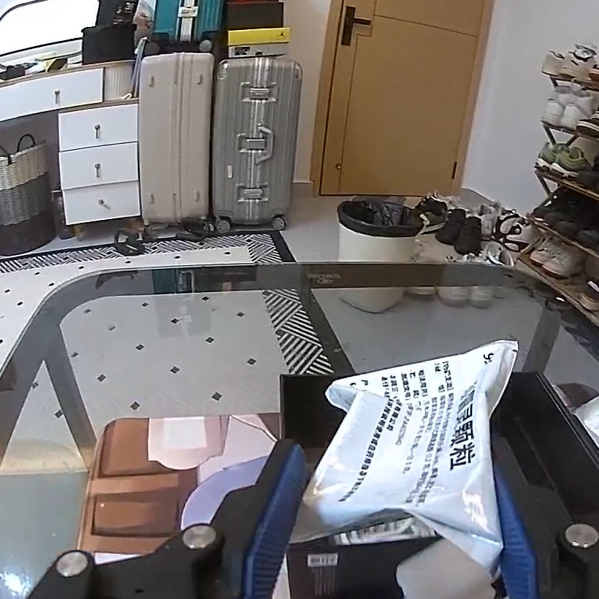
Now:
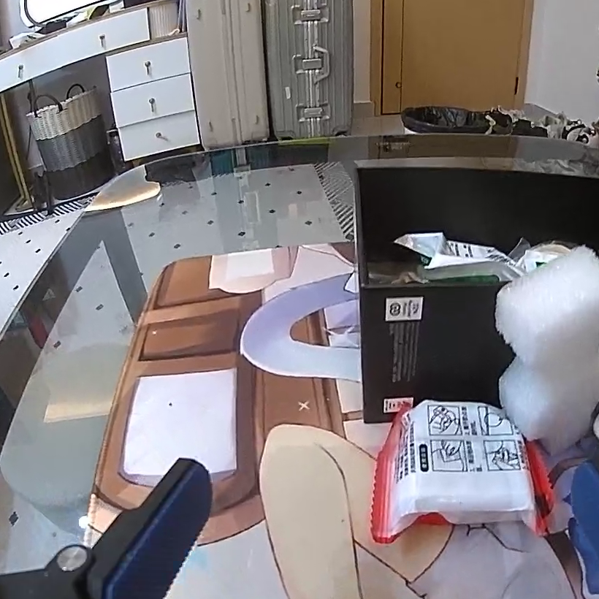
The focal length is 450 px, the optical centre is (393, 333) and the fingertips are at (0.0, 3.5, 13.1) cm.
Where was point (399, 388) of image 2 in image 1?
[320, 598]
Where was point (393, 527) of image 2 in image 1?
out of view
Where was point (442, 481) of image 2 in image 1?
out of view
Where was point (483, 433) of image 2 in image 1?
out of view
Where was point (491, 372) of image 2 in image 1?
[396, 592]
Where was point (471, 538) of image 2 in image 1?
out of view
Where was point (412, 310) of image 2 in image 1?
[329, 560]
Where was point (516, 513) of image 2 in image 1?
out of view
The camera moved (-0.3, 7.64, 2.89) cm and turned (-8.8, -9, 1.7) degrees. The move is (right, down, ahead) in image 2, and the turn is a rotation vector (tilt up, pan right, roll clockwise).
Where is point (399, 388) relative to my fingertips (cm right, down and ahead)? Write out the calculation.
In image 1: (320, 598)
Lens distortion: too large to triangulate
Estimated depth ≈ 18.3 cm
Right of the camera = (x - centre x) * depth / focal length = (399 - 393) * 18.3 / 450 = 0.2 cm
Down from the camera = (y - centre y) * depth / focal length = (388 - 333) * 18.3 / 450 = 2.2 cm
Offset = (right, down, depth) - fingertips = (0.2, 2.2, 18.3) - (0.0, 3.5, 13.1) = (0.2, -1.3, 5.2) cm
If I closed now, would that point be between the fingertips? no
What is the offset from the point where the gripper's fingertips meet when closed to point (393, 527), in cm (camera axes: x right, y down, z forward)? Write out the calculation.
In image 1: out of view, so can't triangulate
Estimated depth ≈ 14.4 cm
Right of the camera ≈ 0.0 cm
Down from the camera ≈ 6.6 cm
Offset = (right, down, depth) - fingertips = (0.0, 6.6, 14.4) - (0.0, 3.5, 13.1) = (0.0, 3.1, 1.3) cm
If I closed now, would that point be between the fingertips? no
